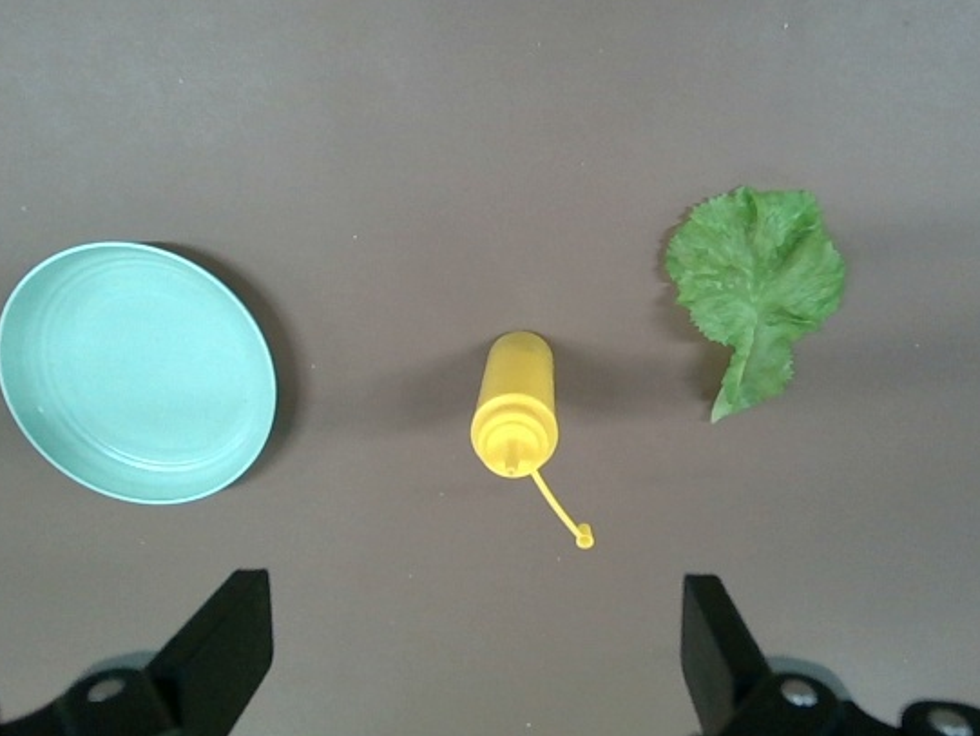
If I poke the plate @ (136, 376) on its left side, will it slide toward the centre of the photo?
yes
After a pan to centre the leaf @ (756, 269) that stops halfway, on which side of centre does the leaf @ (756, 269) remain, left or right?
right
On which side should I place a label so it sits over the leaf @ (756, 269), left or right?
right
